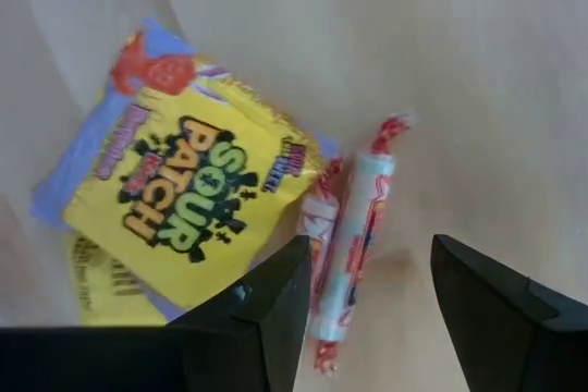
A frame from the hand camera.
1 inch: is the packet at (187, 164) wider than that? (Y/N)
Y.

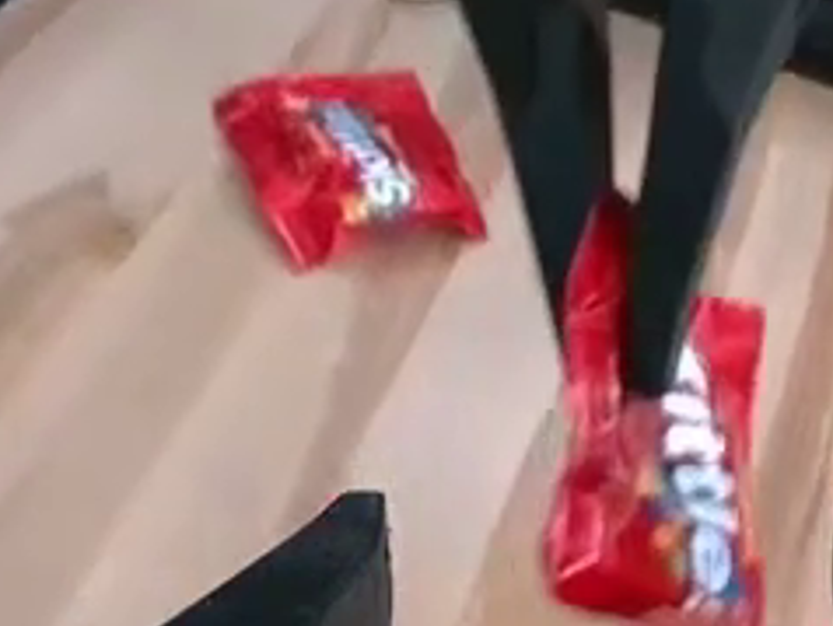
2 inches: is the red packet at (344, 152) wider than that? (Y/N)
Y.

